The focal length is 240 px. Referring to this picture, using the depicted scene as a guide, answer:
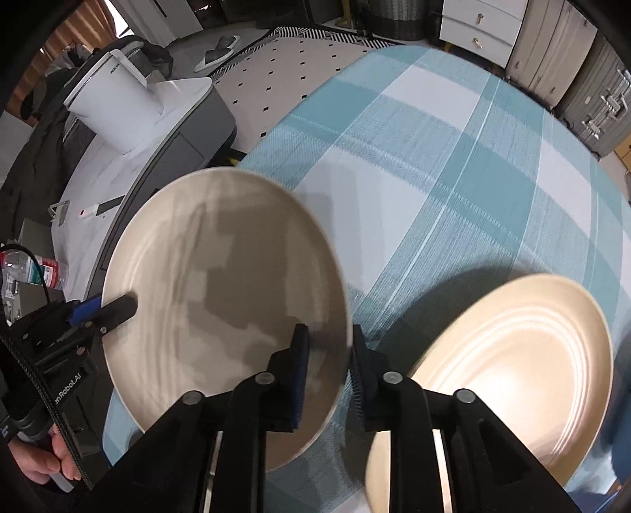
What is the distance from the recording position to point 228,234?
0.149 m

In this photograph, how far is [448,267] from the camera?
127mm

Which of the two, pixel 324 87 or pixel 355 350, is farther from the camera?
pixel 324 87

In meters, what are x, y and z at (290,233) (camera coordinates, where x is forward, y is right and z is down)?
(0.138, -0.021, -0.024)

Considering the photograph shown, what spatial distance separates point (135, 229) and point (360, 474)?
230 mm

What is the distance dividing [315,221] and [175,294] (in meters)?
0.115

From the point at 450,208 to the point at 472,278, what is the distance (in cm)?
4.5

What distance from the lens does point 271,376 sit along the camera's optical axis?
78 millimetres

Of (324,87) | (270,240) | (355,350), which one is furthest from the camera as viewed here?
(324,87)

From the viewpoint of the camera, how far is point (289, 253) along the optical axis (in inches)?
5.44

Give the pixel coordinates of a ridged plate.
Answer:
(525, 371)

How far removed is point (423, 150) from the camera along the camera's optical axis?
14.2 centimetres

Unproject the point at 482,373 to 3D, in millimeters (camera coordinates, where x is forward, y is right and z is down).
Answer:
(112, 91, 58)

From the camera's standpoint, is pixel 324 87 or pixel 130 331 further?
pixel 324 87

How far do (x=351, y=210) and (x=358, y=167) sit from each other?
31 millimetres

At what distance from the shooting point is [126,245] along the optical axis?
0.138 m

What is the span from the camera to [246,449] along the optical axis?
0.048 meters

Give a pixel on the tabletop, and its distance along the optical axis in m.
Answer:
[454, 166], 0.137 m

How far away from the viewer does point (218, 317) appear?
143 millimetres
